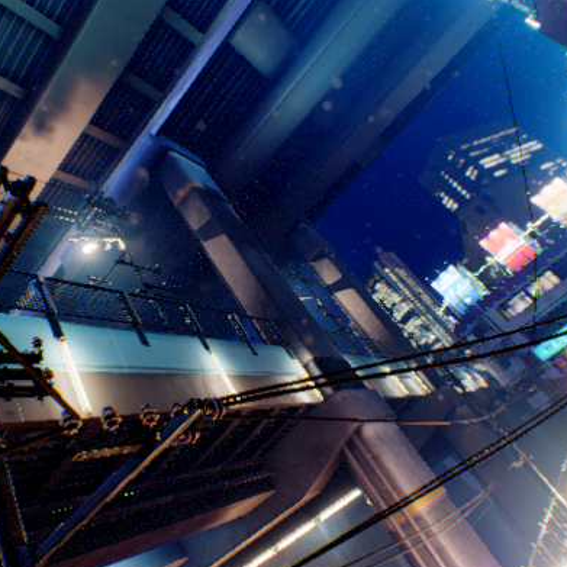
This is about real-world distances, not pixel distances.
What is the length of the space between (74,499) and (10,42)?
16.3m

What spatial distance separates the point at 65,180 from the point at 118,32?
7.75 m

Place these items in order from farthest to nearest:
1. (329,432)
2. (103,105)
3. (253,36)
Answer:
(253,36)
(103,105)
(329,432)

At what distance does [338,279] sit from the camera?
110 feet

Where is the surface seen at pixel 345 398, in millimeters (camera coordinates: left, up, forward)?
(-2139, -4160, 16907)

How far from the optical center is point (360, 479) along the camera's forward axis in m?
16.2

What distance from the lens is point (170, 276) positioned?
1239 inches

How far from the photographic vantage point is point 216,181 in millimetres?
27423

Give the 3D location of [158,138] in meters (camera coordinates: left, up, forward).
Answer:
(6.77, 7.69, 24.42)

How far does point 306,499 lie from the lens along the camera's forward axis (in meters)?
17.7

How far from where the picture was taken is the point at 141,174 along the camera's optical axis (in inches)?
955

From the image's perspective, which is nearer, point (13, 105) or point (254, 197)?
point (13, 105)

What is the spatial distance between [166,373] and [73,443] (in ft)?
30.6

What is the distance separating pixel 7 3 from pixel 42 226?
1075 cm

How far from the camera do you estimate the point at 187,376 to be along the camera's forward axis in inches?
480

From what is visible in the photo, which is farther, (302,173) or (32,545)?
(302,173)

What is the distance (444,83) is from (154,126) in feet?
72.8

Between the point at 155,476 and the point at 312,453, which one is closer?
the point at 155,476

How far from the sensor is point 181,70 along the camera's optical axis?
21360 millimetres

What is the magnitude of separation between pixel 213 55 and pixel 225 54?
37.8 inches

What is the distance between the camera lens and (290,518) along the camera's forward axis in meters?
18.3

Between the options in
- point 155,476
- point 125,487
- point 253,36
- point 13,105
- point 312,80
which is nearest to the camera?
point 125,487

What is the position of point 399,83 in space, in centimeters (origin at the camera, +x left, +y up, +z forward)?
(-696, 1233, 3017)
